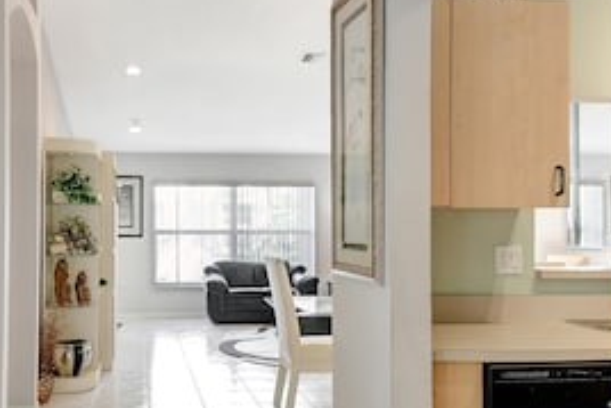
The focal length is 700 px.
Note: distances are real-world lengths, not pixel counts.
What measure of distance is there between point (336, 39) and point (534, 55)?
65cm

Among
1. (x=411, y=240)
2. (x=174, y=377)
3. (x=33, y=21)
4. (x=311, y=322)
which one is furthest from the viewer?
(x=311, y=322)

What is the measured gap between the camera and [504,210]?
2.75m

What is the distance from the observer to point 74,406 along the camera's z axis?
4613 mm

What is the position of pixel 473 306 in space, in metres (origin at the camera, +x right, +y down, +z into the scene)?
(0.61, 0.39, 2.73)

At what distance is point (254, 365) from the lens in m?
6.36

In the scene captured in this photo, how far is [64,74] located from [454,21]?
18.9 ft

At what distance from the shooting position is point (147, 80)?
24.6ft

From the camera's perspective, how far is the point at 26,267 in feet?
14.7

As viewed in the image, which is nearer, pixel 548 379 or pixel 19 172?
pixel 548 379

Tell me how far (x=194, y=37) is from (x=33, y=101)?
90.0 inches

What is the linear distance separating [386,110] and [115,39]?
5053 mm

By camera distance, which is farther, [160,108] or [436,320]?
[160,108]

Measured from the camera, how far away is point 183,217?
10586 millimetres

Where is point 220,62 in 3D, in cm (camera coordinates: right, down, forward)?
(-90, -142, 715)

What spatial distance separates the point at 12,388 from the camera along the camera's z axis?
433cm

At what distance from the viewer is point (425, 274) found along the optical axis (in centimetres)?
202

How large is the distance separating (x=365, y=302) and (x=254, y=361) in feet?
15.0

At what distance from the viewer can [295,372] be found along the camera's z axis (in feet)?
14.5

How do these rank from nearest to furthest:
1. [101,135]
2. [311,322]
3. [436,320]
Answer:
1. [436,320]
2. [311,322]
3. [101,135]

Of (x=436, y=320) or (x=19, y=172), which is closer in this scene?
(x=436, y=320)

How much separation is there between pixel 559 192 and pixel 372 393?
944mm

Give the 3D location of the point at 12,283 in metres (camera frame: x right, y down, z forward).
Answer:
(-1.97, 0.53, 4.42)
